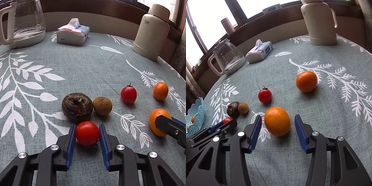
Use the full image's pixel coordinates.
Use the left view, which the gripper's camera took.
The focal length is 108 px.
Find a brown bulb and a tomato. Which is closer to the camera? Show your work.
Brown bulb: at (77, 106), depth ≈ 13.2 cm
Tomato: at (87, 133), depth ≈ 10.8 cm
Comparison: 10.8 < 13.2
Closer: tomato
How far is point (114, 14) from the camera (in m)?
0.449
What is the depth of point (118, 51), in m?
0.321
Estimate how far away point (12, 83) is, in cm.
17.0
